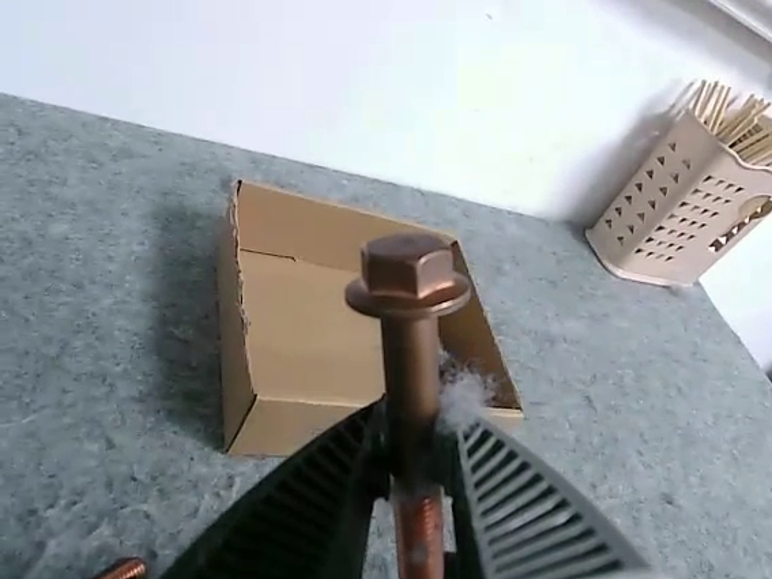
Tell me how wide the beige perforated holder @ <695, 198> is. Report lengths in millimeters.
About 158 millimeters.
